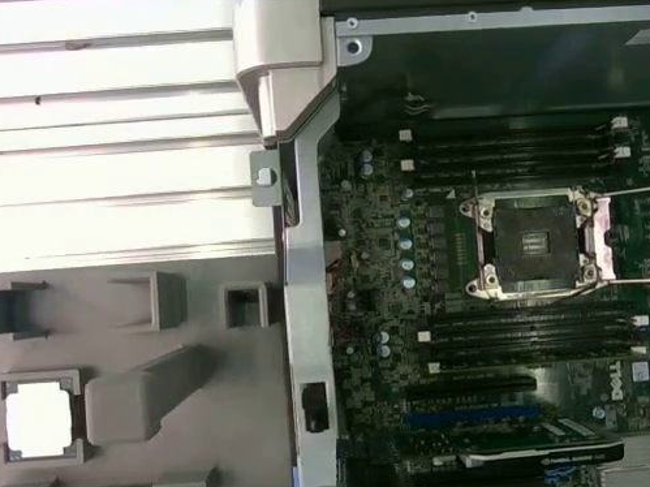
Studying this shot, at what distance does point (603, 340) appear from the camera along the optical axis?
350 mm

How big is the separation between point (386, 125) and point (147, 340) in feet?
0.742

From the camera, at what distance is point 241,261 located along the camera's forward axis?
36.8 cm

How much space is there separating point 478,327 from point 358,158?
14.4cm

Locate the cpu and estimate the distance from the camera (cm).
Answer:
[39, 418], 34.4 cm

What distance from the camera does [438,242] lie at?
1.154 ft

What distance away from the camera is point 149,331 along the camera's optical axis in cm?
32.8

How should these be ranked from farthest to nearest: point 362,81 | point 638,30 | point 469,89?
point 469,89 → point 362,81 → point 638,30

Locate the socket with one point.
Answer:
(533, 245)

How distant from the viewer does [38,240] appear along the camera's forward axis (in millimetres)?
376

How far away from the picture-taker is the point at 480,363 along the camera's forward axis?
350 mm

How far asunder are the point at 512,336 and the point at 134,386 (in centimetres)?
24.8

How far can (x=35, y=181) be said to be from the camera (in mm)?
379

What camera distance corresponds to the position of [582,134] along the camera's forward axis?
1.187ft

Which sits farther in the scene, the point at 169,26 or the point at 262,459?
the point at 169,26

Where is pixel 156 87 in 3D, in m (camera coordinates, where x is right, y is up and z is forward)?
(-0.124, 0.114, 0.385)

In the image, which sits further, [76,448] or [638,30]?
[76,448]

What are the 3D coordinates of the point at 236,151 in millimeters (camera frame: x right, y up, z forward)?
(-65, 67, 381)

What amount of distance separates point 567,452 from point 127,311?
29.7 centimetres
